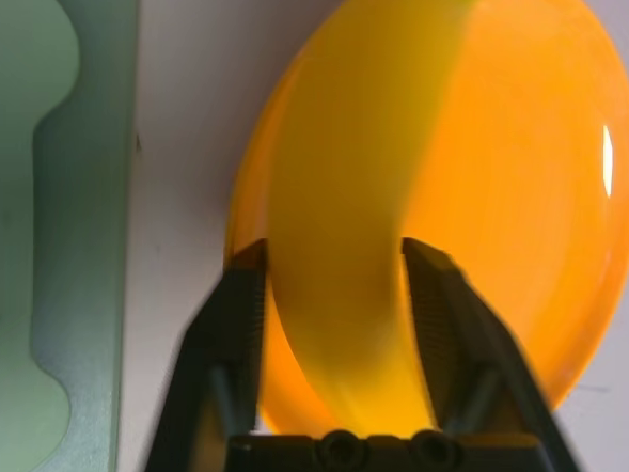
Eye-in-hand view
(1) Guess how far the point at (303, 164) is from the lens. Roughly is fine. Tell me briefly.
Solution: 118mm.
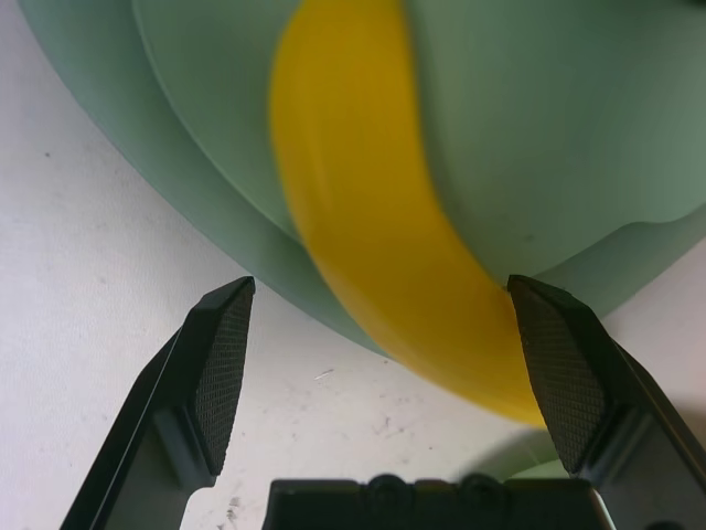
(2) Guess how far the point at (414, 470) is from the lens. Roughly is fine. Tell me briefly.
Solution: 168mm.
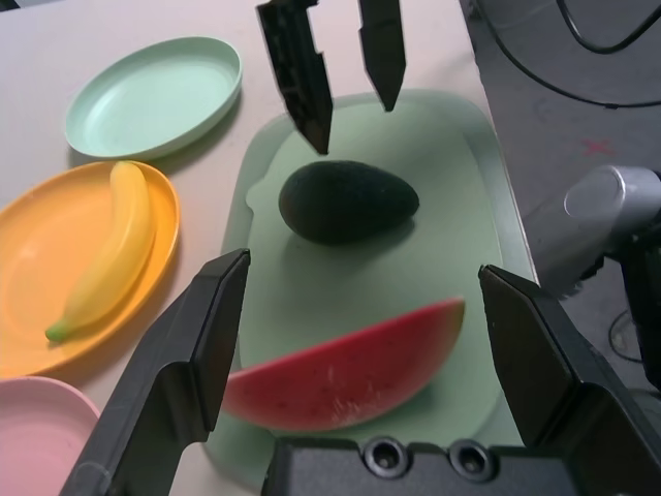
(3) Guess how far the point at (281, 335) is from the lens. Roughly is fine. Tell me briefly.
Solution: 260mm.
